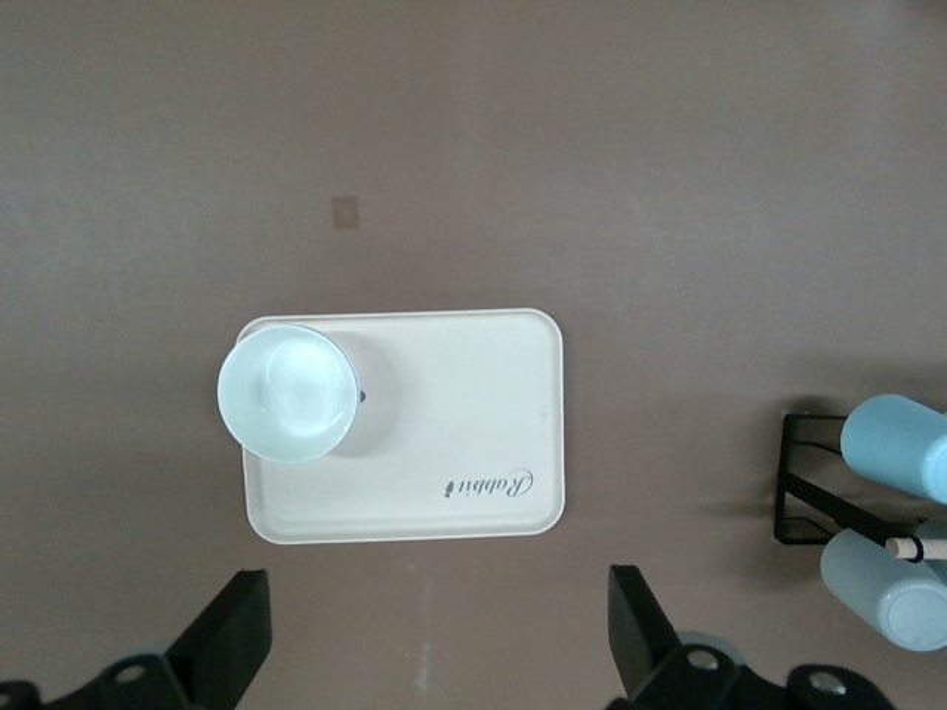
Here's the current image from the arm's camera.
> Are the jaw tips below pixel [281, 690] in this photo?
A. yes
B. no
B
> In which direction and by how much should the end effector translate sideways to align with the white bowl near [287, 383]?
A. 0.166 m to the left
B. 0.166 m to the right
A
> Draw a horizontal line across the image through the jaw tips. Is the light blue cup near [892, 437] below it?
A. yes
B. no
B
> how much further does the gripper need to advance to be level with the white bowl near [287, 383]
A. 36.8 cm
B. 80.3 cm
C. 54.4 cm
A
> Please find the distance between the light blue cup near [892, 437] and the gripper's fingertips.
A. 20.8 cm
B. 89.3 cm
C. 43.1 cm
C
